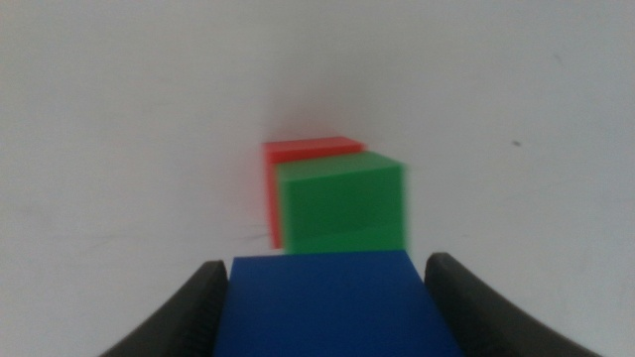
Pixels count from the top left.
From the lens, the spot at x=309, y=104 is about twenty-seven centimetres away.
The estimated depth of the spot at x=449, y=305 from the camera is ten centimetres.
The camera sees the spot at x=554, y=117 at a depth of thirty centimetres.
